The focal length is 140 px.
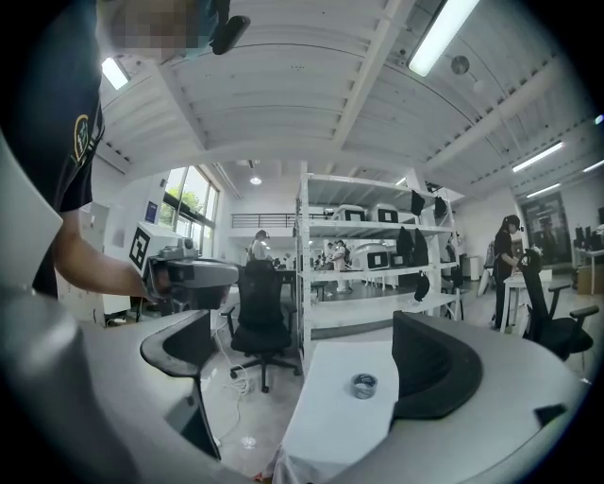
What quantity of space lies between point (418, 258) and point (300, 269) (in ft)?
4.248

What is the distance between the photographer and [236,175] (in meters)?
5.770

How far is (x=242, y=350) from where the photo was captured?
921 millimetres

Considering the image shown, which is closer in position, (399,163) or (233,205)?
(399,163)

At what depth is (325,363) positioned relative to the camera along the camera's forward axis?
523 millimetres

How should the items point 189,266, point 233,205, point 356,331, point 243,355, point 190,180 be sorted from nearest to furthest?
point 189,266 → point 243,355 → point 356,331 → point 190,180 → point 233,205

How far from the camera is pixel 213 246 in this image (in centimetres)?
567.4

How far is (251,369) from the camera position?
1.131 m

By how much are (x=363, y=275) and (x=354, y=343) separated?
55.0 centimetres

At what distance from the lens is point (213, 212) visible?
5.829m

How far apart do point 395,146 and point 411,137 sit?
0.289 m

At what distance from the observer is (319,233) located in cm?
148.9

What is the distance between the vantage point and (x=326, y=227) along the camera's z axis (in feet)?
3.816

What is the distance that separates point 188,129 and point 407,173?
3.343m

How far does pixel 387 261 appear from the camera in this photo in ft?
4.075

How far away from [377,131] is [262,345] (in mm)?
2821

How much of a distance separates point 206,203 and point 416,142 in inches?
260.87

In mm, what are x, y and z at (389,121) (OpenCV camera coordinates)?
(1155, -1608, 1361)

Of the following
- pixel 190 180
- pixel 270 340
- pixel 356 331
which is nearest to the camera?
pixel 270 340

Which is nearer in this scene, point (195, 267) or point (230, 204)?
point (195, 267)

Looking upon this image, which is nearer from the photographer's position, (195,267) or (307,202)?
(195,267)

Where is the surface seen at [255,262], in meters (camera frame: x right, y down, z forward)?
(-0.507, 0.203, 1.531)

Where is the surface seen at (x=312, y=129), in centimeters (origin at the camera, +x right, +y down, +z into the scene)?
(15.8, -155.7, 165.4)
